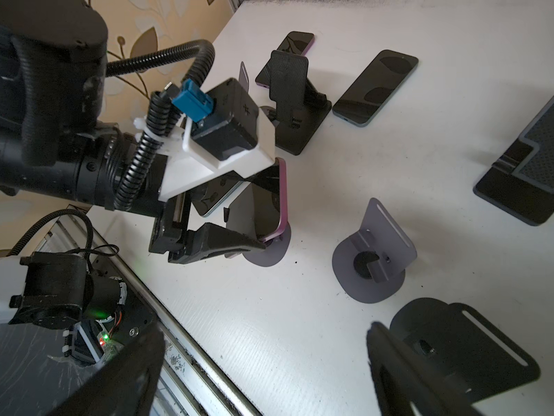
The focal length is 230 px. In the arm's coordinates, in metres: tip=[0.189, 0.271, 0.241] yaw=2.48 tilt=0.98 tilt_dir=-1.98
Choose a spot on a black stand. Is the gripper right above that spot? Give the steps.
Black stand: pixel (299, 101)
Where the gripper would land: (329, 333)
Error right in the picture: about -0.001 m
Error up in the picture: about 0.292 m
Picture right, in the arm's axes = (cos(yaw), sin(yaw)) = (cos(2.48), sin(2.48)) = (-0.789, 0.614)
Picture up, in the arm's axes = (-sin(yaw), cos(yaw)) = (-0.614, -0.789)
Move = error right * picture right + error up * picture up = -0.001 * (-0.789, 0.614) + 0.292 * (-0.614, -0.789) = (-0.178, -0.231) m
New position = tip + move = (0.189, 0.271) + (-0.178, -0.231) = (0.011, 0.040) m
Distance to move = sqrt((-0.178)^2 + (-0.231)^2) = 0.292 m
Lined up (within 0.02 m)? 0.292 >= 0.02, so no
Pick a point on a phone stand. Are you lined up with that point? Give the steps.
Phone stand: pixel (438, 328)
Where the gripper would land: (329, 333)
Error right in the picture: about 0.098 m
Error up in the picture: about 0.005 m
Picture right, in the arm's axes = (cos(yaw), sin(yaw)) = (cos(2.48), sin(2.48)) = (-0.789, 0.614)
Picture up, in the arm's axes = (-sin(yaw), cos(yaw)) = (-0.614, -0.789)
Move = error right * picture right + error up * picture up = 0.098 * (-0.789, 0.614) + 0.005 * (-0.614, -0.789) = (-0.080, 0.056) m
New position = tip + move = (0.189, 0.271) + (-0.080, 0.056) = (0.109, 0.327) m
Distance to move = sqrt((-0.080)^2 + 0.056^2) = 0.098 m
Lined up (within 0.02 m)? 0.098 >= 0.02, so no
